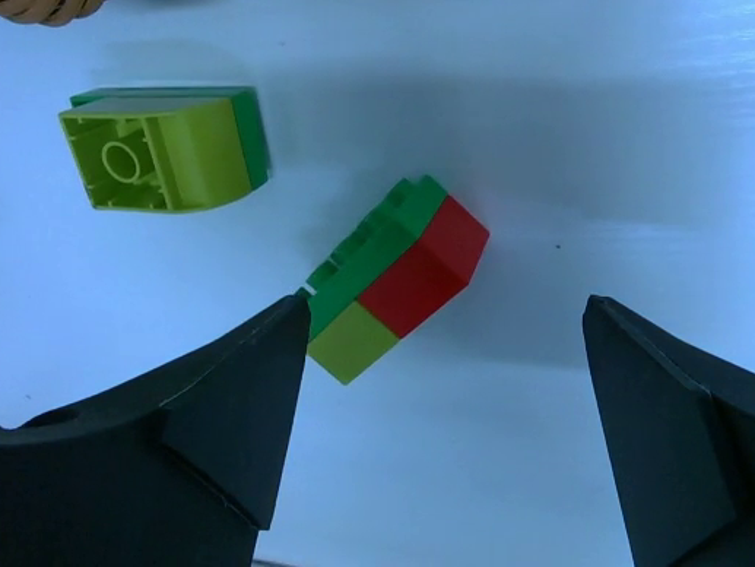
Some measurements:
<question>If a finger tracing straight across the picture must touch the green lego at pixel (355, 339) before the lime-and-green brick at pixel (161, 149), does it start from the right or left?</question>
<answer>Right</answer>
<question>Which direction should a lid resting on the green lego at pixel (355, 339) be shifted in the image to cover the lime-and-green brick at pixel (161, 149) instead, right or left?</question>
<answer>Left</answer>
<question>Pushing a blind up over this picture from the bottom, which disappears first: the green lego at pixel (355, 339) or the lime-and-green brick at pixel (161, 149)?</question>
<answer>The green lego</answer>
